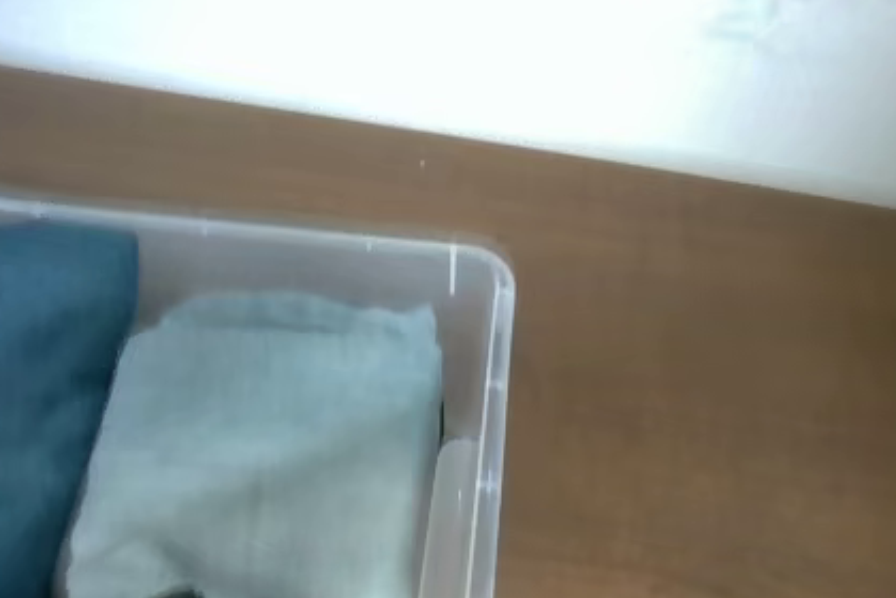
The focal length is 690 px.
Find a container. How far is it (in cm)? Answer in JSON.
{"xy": [203, 255], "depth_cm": 35.5}
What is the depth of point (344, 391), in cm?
31.8
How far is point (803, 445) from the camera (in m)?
0.477
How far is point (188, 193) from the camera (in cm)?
56.9
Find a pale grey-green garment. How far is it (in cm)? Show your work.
Position in the image: (257, 496)
Edge pixels: (78, 512), (414, 541)
Size in the image = sqrt((414 - 78)^2 + (541 - 512)^2) = 337 px
True size: about 13.1 cm
Depth = focal length * true size / size in the image = 690 * 13.1 / 337 = 26.8 cm
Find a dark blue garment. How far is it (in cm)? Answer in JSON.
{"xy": [1, 302], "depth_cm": 29.4}
